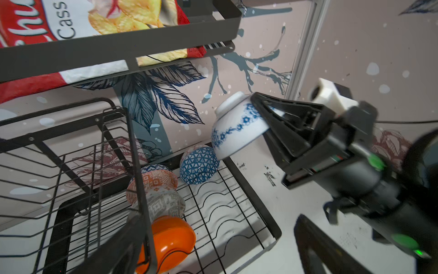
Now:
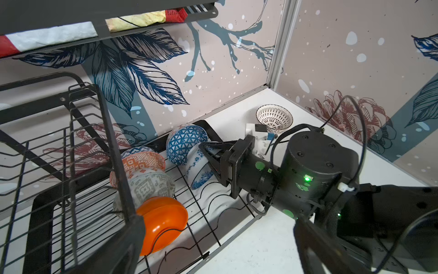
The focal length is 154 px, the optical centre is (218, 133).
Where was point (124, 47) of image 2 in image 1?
[150, 73]
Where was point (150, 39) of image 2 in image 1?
[173, 66]
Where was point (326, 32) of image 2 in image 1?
[345, 61]
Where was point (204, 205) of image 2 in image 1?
[212, 228]
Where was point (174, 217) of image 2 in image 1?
[182, 238]
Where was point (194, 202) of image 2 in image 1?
[203, 224]
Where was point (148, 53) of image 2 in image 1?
[171, 78]
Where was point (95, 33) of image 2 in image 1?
[127, 68]
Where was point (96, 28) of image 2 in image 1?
[128, 64]
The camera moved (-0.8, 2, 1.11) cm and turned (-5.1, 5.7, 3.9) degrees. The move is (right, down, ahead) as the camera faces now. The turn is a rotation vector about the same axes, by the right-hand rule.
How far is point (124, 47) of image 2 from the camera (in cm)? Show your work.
In image 1: (150, 73)
Lens distortion: small, but non-square pixels can throw off triangulation
Depth by eye ~ 36.1 cm
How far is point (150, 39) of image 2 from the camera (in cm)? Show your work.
In image 1: (173, 66)
Lens distortion: small, but non-square pixels can throw off triangulation
Depth by eye ~ 38.4 cm
